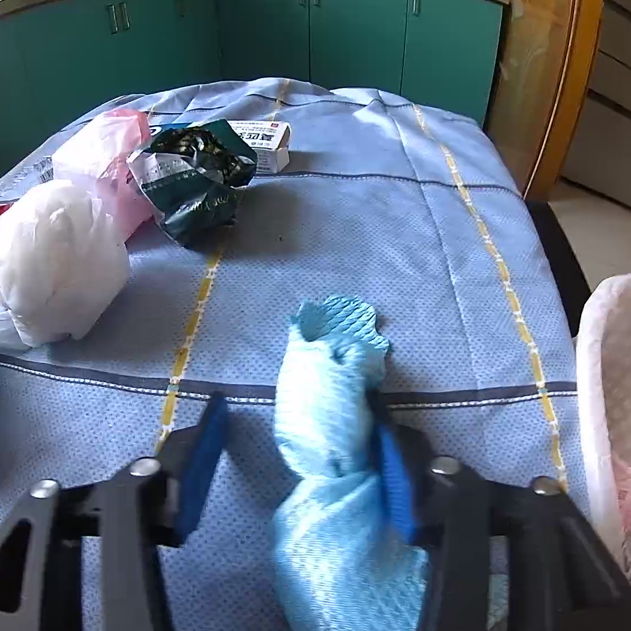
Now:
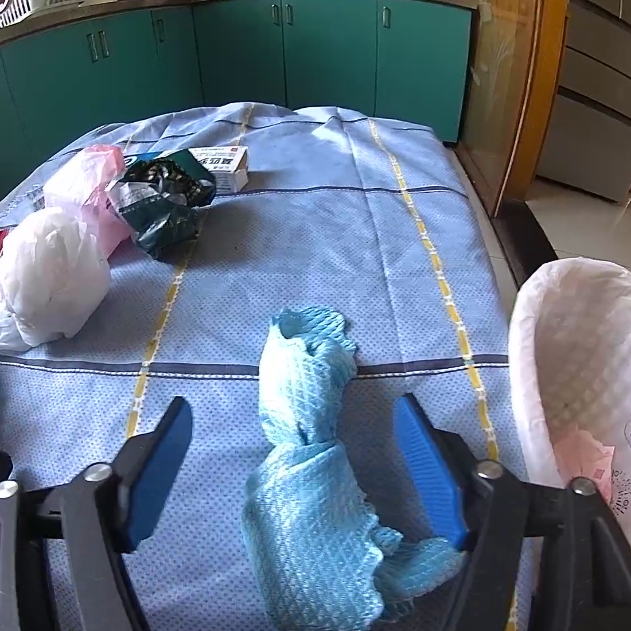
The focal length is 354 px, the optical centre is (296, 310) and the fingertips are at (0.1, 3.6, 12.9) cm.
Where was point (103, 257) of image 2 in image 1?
[120, 242]
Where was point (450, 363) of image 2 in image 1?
[524, 391]
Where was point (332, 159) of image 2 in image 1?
[380, 144]
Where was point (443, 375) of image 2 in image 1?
[517, 405]
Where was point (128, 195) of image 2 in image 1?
[155, 168]
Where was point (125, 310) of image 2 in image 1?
[146, 309]
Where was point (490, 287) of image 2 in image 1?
[557, 304]
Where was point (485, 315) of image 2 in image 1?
[555, 336]
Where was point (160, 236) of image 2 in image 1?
[192, 220]
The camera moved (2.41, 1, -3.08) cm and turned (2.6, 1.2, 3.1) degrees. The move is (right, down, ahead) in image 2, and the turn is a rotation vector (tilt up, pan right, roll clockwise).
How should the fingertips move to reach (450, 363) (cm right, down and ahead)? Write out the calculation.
Match in image 1: (524, 391)
Lens distortion: too large to triangulate
Depth: about 16.0 cm
Right of the camera: about 7.5 cm
Down from the camera: about 2.6 cm
Offset = (right, down, depth) - fingertips = (7.5, 2.6, 16.0) - (0.1, 3.6, 12.9) = (7.4, -1.0, 3.1) cm
Would the fingertips close on that exact spot? no
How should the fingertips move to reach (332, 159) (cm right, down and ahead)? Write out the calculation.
Match in image 1: (380, 144)
Lens distortion: too large to triangulate
Depth: about 31.2 cm
Right of the camera: about 3.4 cm
Down from the camera: about -14.3 cm
Offset = (right, down, depth) - fingertips = (3.4, -14.3, 31.2) - (0.1, 3.6, 12.9) = (3.3, -17.9, 18.3) cm
Would the fingertips close on that exact spot? no
